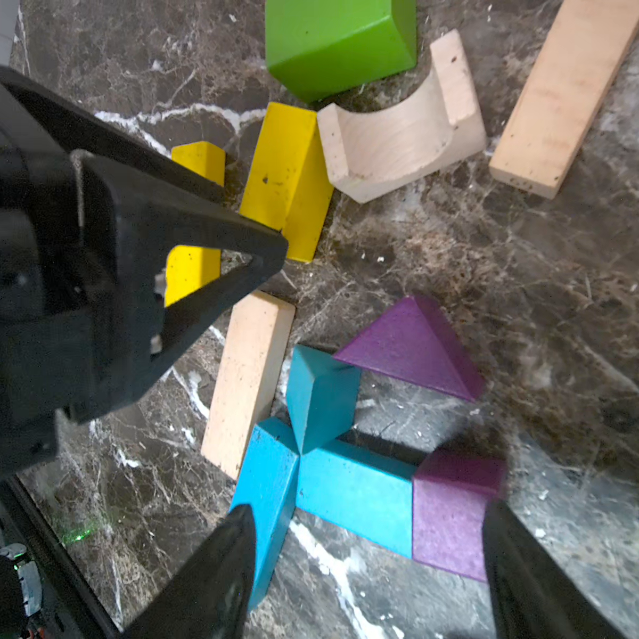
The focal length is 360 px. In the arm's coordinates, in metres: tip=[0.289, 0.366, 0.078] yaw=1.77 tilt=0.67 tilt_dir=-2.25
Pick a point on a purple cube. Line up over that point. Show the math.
Purple cube: at (457, 484)
Spot straight below the gripper: (417, 471)
Error right in the image ≈ 0.015 m
Error up in the image ≈ -0.001 m
Image right, in the arm's axes = (cos(yaw), sin(yaw)) = (cos(1.77), sin(1.77)) = (-0.198, 0.980)
Image up, in the arm's axes = (-sin(yaw), cos(yaw)) = (-0.980, -0.198)
Move = error right × image right + error up × image up = 0.015 × (-0.198, 0.980) + (-0.001) × (-0.980, -0.198) = (-0.002, 0.015) m
New position = tip + move = (0.289, 0.366) + (-0.002, 0.015) = (0.287, 0.381) m
Length of the move = √((-0.002)² + 0.015²) = 0.015 m
Lined up to begin with (within 0.02 m)? 0.015 < 0.02, so yes
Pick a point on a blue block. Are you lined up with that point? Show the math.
Blue block: at (354, 484)
Spot straight below the gripper: (417, 471)
Error right in the image ≈ -0.033 m
Error up in the image ≈ -0.015 m
Image right, in the arm's axes = (cos(yaw), sin(yaw)) = (cos(1.77), sin(1.77)) = (-0.198, 0.980)
Image up, in the arm's axes = (-sin(yaw), cos(yaw)) = (-0.980, -0.198)
Move = error right × image right + error up × image up = -0.033 × (-0.198, 0.980) + (-0.015) × (-0.980, -0.198) = (0.021, -0.029) m
New position = tip + move = (0.289, 0.366) + (0.021, -0.029) = (0.310, 0.337) m
Length of the move = √(0.021² + (-0.029)²) = 0.036 m
Lined up (within 0.02 m)? 0.036 ≥ 0.02, so no
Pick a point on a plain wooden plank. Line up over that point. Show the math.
Plain wooden plank: at (595, 27)
Spot straight below the gripper: (417, 471)
Error right in the image ≈ 0.057 m
Error up in the image ≈ 0.141 m
Image right, in the arm's axes = (cos(yaw), sin(yaw)) = (cos(1.77), sin(1.77)) = (-0.198, 0.980)
Image up, in the arm's axes = (-sin(yaw), cos(yaw)) = (-0.980, -0.198)
Move = error right × image right + error up × image up = 0.057 × (-0.198, 0.980) + 0.141 × (-0.980, -0.198) = (-0.149, 0.028) m
New position = tip + move = (0.289, 0.366) + (-0.149, 0.028) = (0.140, 0.394) m
Length of the move = √((-0.149)² + 0.028²) = 0.152 m
Lined up to begin with (within 0.02 m)? 0.152 ≥ 0.02, so no
